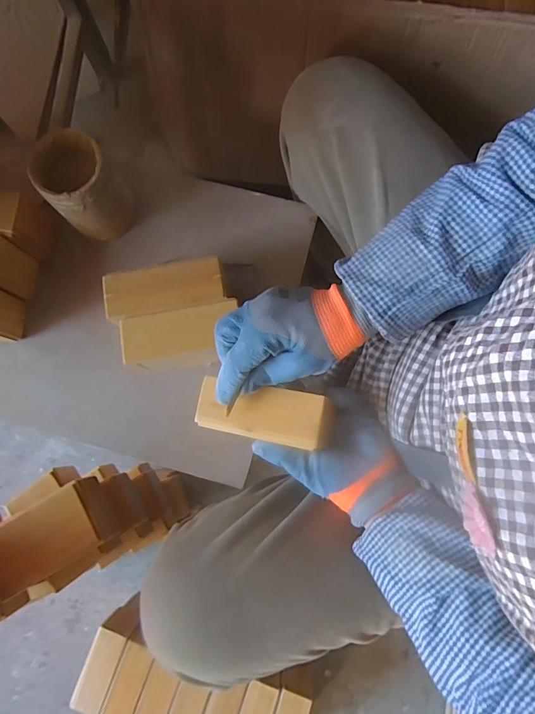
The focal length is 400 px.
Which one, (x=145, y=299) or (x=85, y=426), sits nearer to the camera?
(x=145, y=299)

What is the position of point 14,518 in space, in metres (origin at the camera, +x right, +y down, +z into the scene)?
(-0.282, 0.179, 0.444)

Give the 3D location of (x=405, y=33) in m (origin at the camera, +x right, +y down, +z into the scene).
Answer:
(0.157, -0.368, 0.454)

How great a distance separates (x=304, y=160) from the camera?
46.2 centimetres

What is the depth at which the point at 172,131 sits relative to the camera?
64.7cm

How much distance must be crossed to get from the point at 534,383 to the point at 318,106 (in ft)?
1.203

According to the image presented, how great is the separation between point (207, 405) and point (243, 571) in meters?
0.154

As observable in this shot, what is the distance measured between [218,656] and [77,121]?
3.457ft

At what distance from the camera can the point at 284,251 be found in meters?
0.503

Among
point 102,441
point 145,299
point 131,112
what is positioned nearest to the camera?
point 145,299

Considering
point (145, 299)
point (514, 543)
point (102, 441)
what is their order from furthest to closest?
1. point (102, 441)
2. point (145, 299)
3. point (514, 543)

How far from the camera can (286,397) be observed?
1.233ft

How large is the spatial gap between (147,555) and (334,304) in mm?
721

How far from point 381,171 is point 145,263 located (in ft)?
0.975

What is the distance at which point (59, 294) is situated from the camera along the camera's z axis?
0.496 m

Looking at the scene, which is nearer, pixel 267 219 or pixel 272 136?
pixel 267 219

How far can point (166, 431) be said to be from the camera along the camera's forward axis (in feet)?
1.546

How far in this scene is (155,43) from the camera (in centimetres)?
53.8

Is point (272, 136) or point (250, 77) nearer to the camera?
point (250, 77)

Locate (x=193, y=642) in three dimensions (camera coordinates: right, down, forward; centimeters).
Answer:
(-6.4, 24.6, 34.4)

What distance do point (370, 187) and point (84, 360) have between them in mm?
385

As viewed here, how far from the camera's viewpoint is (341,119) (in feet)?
1.330

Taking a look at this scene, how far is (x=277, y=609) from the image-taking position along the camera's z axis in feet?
1.148
